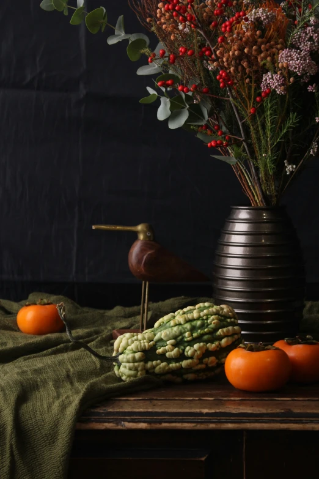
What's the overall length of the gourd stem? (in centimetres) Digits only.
10
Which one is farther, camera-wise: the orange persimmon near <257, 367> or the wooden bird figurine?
wooden bird figurine
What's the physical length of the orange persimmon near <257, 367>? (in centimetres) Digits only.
7
